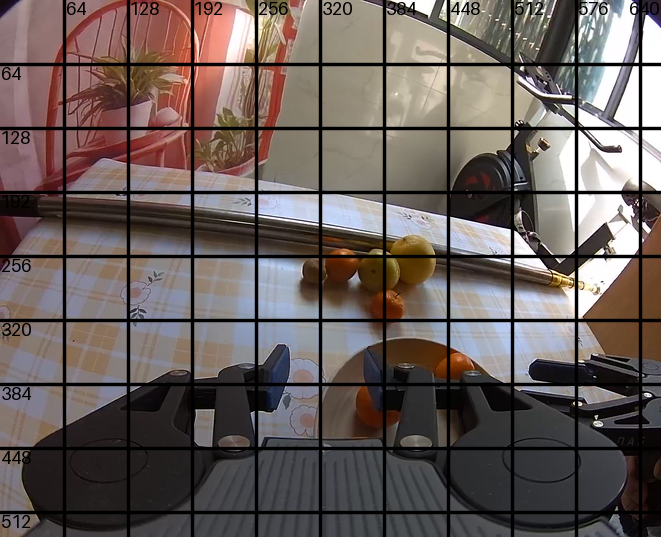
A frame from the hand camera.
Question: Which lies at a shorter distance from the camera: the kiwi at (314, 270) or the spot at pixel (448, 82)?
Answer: the kiwi at (314, 270)

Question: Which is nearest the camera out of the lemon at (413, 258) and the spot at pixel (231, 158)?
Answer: the lemon at (413, 258)

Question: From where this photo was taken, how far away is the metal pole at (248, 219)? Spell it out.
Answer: thirteen inches

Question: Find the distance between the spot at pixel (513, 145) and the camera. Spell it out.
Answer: forty-one inches

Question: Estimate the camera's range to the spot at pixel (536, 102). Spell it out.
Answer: forty-five inches

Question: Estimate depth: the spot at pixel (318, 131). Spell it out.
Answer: fifty inches

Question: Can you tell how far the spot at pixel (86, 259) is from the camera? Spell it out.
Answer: ten inches

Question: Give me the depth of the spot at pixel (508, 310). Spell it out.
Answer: fifteen inches

